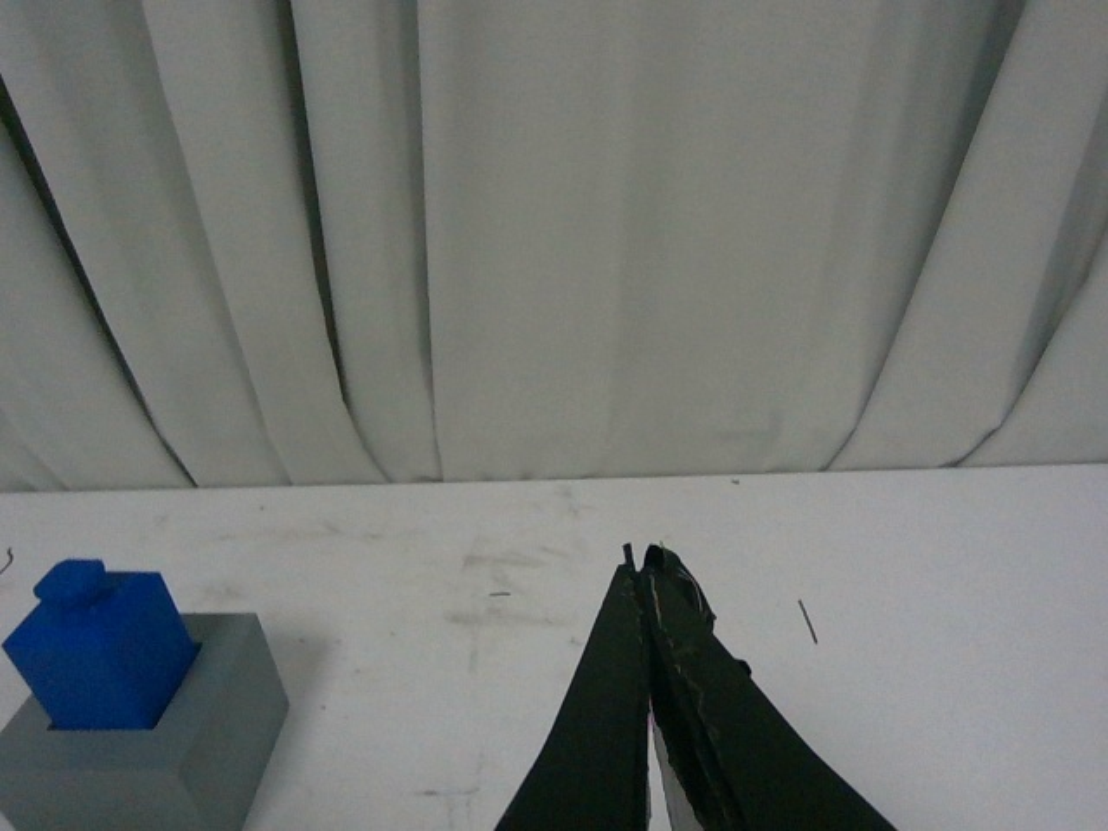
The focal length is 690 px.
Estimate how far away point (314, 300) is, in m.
0.460
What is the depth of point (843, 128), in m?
0.411
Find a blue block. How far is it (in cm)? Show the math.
Location: (97, 648)
Edge pixels: (57, 727), (143, 571)
Size in pixels = sqrt((143 - 57)^2 + (727 - 571)^2) = 178 px
Physical size: about 7.8 cm
Distance = focal length * physical size / size in pixels = 690 * 7.8 / 178 = 30.2 cm
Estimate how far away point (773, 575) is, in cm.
49.8
